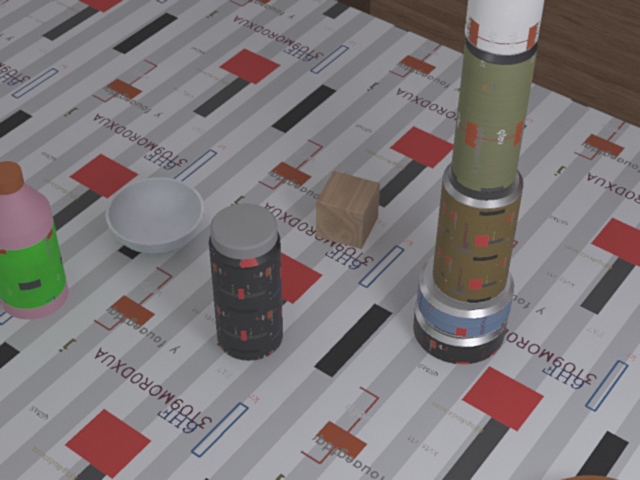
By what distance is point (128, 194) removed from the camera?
1.170 meters

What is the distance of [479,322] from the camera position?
1006mm

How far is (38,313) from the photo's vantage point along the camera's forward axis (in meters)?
1.079

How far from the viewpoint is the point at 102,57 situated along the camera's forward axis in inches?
54.26

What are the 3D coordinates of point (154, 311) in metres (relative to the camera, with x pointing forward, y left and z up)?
(1.091, 0.157, -0.068)

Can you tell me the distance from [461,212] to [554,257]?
24.7 cm

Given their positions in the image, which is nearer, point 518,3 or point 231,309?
point 518,3

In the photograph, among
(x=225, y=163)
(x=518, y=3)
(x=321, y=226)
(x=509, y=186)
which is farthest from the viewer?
(x=225, y=163)

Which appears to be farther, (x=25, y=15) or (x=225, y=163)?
(x=25, y=15)

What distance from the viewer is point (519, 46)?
0.823 m

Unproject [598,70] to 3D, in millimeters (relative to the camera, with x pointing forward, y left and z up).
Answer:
(2413, -583, 355)

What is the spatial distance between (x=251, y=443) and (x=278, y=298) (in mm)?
127

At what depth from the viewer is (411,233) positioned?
1168 mm

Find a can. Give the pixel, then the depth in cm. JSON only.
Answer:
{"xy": [475, 240], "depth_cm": 94.7}

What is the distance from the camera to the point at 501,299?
101.0cm

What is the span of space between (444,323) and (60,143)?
501 mm

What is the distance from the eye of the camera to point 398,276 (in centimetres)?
112.5

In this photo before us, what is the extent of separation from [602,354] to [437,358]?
15.3 centimetres
